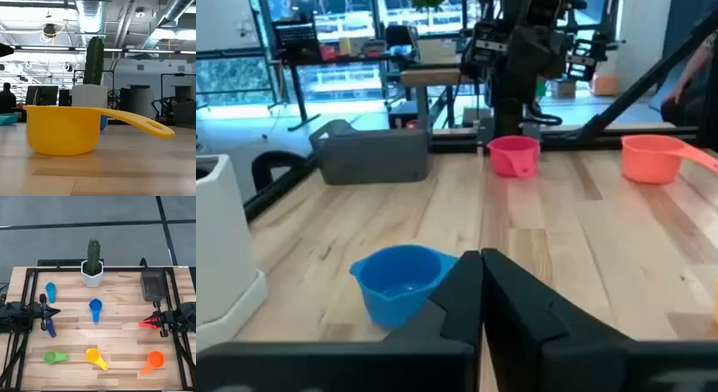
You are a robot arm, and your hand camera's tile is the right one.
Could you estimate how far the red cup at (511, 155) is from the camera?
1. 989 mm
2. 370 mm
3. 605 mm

3

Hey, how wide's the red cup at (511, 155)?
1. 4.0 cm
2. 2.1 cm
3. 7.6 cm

3

